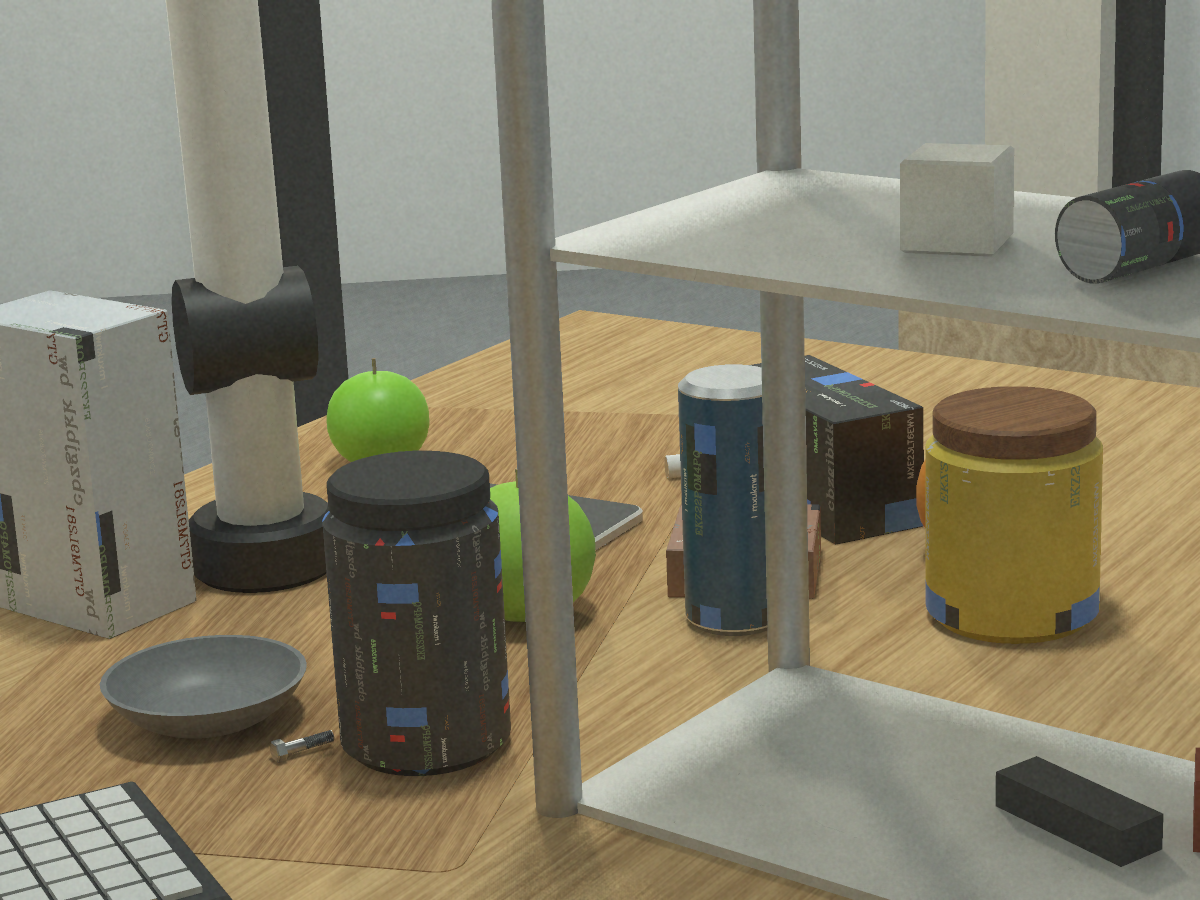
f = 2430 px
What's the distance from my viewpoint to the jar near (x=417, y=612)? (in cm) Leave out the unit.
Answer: 108.7
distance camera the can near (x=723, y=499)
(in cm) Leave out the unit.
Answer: 123.8
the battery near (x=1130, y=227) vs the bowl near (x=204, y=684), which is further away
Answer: bowl
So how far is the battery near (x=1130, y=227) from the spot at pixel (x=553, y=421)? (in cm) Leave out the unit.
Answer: 25.9
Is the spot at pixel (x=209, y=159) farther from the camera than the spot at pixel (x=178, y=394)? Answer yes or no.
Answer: No.
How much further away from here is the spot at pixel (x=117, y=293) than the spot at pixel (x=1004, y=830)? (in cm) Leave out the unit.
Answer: 375.9
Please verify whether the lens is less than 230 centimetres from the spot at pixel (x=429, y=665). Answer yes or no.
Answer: Yes.
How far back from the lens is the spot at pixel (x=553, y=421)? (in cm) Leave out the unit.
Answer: 101.9
